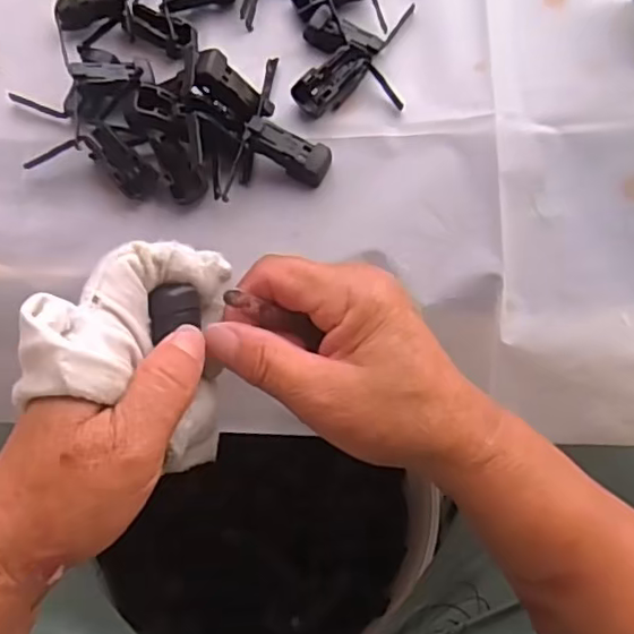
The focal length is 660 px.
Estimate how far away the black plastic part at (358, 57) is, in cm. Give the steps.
Edges: (295, 6), (415, 6)
Actual size ≈ 7.0 cm
Apparent size = 415 − 295 = 120 px
Depth = focal length × actual size ÷ apparent size = 660 × 7.0 ÷ 120 = 38.5 cm
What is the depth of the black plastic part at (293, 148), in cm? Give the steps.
Edges: (246, 129), (328, 170)
Actual size ≈ 5.1 cm
Apparent size = √((328 − 246)² + (170 − 129)²) = 92 px
Depth = focal length × actual size ÷ apparent size = 660 × 5.1 ÷ 92 = 36.6 cm
